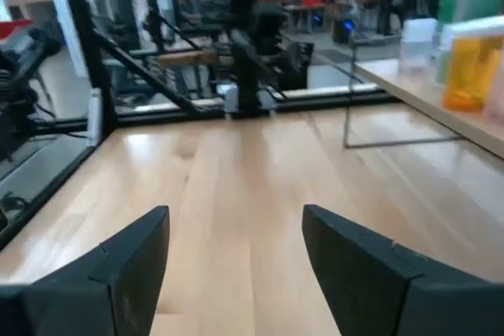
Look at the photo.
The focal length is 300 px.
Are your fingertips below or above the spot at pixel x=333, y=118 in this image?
Below.

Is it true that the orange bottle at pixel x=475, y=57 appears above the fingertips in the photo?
Yes.

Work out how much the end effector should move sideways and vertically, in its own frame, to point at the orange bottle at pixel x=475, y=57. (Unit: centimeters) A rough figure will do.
Right by 20 cm / up by 5 cm.

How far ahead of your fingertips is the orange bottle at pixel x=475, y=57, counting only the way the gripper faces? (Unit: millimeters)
About 164 mm.

